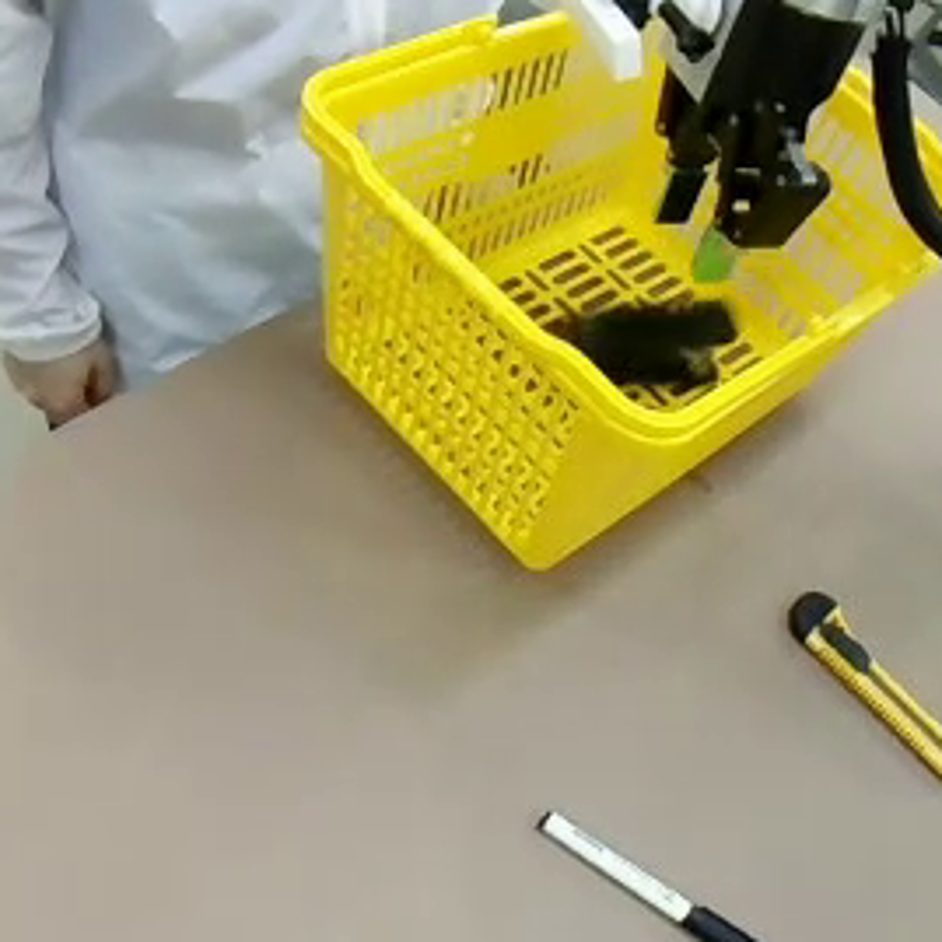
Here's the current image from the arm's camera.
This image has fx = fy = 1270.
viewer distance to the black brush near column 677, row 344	75.4 centimeters
